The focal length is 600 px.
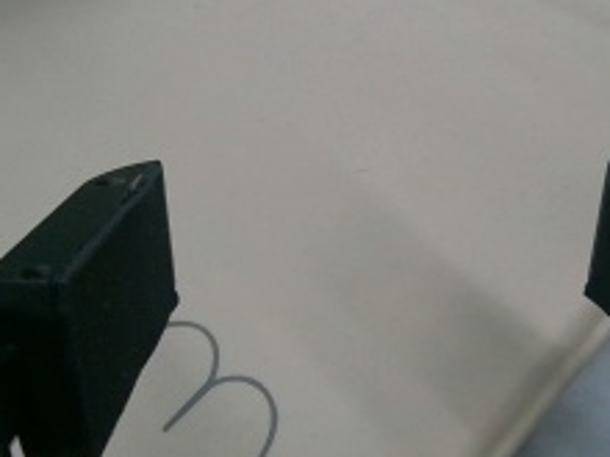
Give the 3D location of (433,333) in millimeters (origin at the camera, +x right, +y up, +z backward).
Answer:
(30, -24, -139)

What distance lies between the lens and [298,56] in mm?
195

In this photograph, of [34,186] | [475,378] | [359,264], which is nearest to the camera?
[475,378]

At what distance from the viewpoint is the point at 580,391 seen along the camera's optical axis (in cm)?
12.7

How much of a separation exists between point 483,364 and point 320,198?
0.203 ft

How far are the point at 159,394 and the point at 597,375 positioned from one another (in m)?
0.101

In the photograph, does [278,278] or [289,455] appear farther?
[278,278]

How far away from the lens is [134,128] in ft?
0.650

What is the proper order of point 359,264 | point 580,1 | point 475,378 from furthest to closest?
point 580,1 > point 359,264 > point 475,378

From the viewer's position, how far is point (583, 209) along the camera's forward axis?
0.144 m

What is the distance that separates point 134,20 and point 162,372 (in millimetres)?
138

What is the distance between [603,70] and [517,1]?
0.124 ft

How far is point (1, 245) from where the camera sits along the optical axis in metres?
0.188

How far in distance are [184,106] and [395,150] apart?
0.073m

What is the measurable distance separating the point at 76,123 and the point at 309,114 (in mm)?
82

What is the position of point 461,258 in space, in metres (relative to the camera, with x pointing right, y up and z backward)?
(0.039, -0.007, -0.146)

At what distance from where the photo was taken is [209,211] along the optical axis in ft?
0.569

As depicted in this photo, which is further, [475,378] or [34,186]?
[34,186]

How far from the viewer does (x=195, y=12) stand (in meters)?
0.219

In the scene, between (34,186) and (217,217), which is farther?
(34,186)

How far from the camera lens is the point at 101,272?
77mm

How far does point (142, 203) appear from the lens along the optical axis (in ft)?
0.295

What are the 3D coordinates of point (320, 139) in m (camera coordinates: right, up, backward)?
(0.005, 0.026, -0.176)
